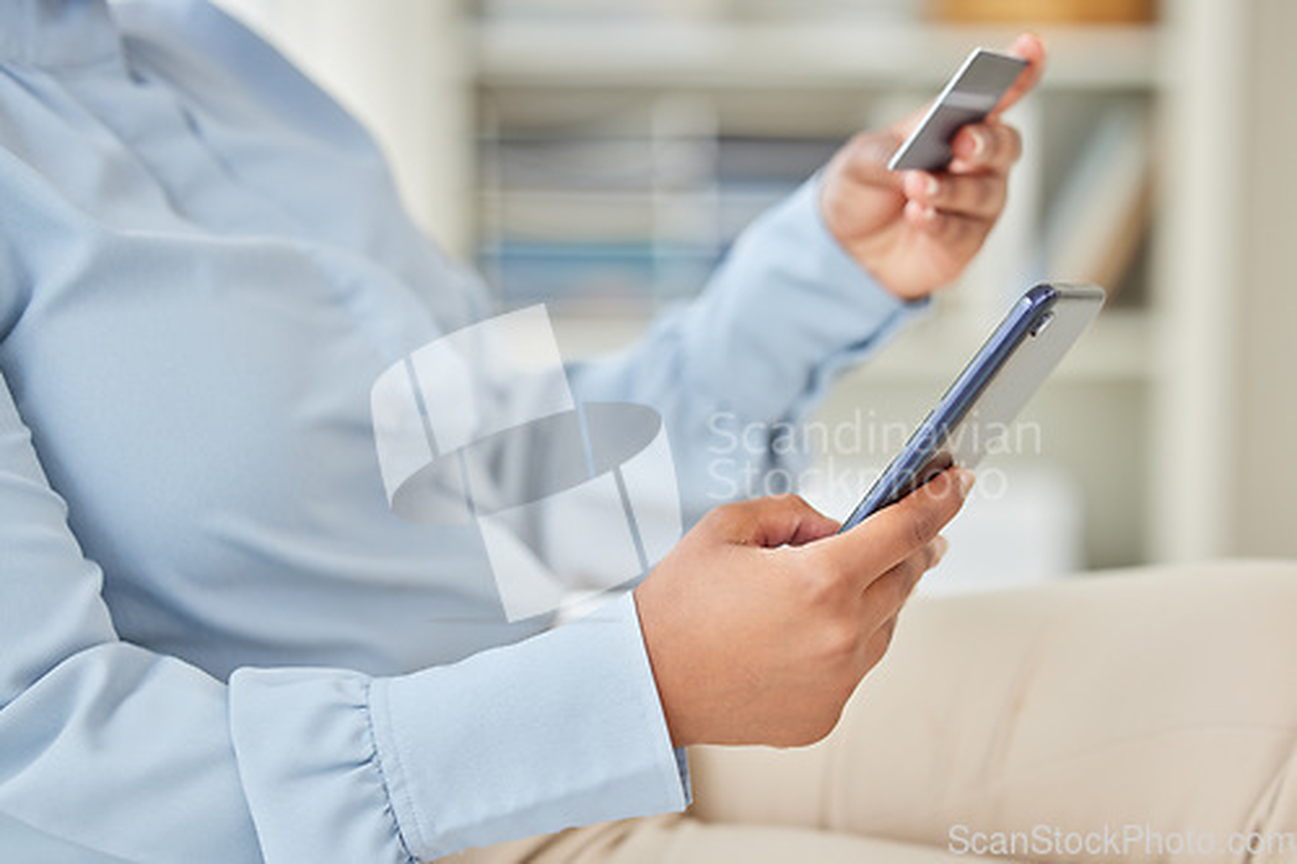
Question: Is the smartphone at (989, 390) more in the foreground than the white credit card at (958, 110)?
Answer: yes

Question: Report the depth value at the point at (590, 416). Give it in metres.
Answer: ~1.16 m

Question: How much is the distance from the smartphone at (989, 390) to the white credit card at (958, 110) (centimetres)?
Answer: ~22 cm

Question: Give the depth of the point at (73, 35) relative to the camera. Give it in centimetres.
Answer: ~94 cm

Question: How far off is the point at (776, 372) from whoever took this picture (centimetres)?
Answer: ~115 cm

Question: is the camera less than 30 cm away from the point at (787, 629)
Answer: no

